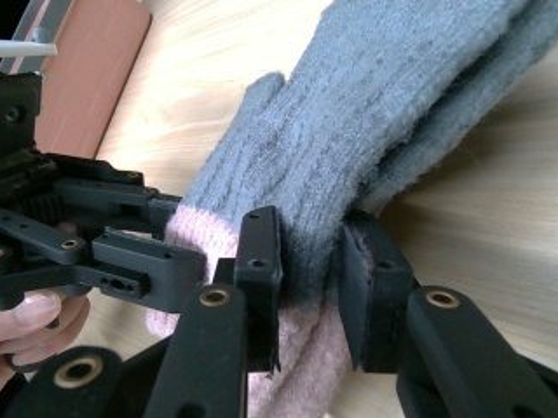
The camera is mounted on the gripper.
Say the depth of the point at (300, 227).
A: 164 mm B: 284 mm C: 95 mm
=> C
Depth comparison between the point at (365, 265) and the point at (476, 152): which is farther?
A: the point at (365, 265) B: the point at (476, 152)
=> B
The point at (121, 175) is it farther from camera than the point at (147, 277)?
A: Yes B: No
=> A
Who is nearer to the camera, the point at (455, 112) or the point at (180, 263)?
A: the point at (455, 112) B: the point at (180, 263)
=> A
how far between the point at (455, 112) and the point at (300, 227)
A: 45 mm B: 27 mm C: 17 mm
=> A
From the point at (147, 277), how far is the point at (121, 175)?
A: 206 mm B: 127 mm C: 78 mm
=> C
